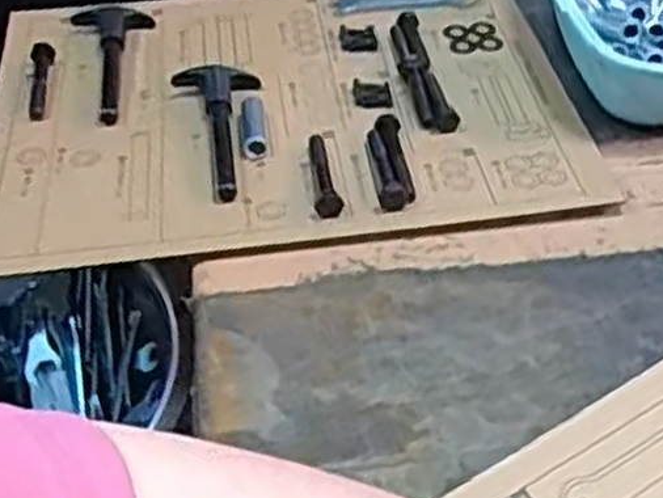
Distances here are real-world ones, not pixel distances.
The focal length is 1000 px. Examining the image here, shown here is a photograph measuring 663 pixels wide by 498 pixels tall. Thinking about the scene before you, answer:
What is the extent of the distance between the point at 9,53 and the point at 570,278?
432 mm

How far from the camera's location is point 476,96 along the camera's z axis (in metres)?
0.68

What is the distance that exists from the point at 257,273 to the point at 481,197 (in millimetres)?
143

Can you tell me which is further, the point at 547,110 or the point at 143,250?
the point at 547,110

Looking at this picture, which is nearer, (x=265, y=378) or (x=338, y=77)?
(x=265, y=378)

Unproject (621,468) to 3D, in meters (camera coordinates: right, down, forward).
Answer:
(0.127, 0.096, 0.427)

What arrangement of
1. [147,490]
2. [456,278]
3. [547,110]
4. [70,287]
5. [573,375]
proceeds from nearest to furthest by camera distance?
[147,490] → [573,375] → [456,278] → [547,110] → [70,287]

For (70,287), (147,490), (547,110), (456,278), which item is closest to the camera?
(147,490)

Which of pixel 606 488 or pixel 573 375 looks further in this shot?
pixel 573 375

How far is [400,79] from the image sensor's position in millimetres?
689

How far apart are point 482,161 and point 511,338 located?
14.7 centimetres

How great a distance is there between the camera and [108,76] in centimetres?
70.7

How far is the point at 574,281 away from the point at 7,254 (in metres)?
0.31

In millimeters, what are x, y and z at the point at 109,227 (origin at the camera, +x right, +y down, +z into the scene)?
(-127, -12, 588)

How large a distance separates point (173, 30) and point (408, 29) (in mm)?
175

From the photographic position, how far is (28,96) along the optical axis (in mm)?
693

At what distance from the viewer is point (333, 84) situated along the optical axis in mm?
691

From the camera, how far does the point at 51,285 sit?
73.6 centimetres

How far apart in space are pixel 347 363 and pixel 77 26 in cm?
39.2

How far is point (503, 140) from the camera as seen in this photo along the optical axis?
25.13 inches

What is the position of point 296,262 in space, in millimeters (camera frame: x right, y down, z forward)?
(-19, 8, 562)

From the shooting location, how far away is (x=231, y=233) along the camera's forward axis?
1.900 ft

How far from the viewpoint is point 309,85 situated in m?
0.69
